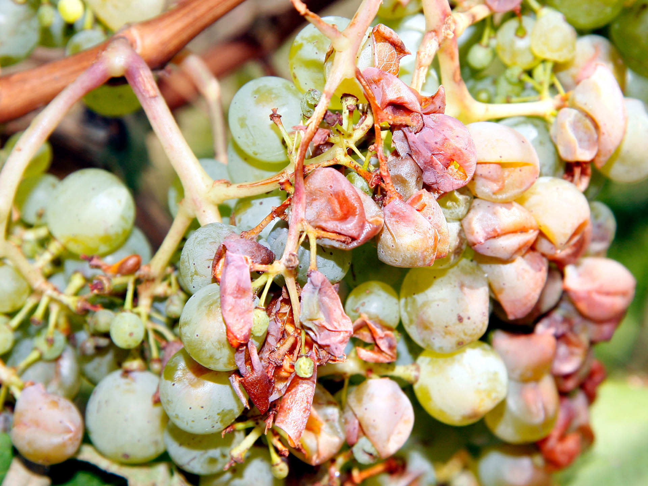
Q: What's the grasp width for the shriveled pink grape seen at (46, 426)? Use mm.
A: 13 mm
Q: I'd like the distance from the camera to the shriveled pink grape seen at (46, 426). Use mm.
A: 139 mm
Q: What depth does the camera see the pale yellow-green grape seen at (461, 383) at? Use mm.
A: 137 mm
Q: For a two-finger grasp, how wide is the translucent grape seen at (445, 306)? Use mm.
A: 16 mm
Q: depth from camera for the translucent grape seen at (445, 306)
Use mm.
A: 131 mm
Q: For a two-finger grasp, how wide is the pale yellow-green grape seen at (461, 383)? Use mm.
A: 16 mm
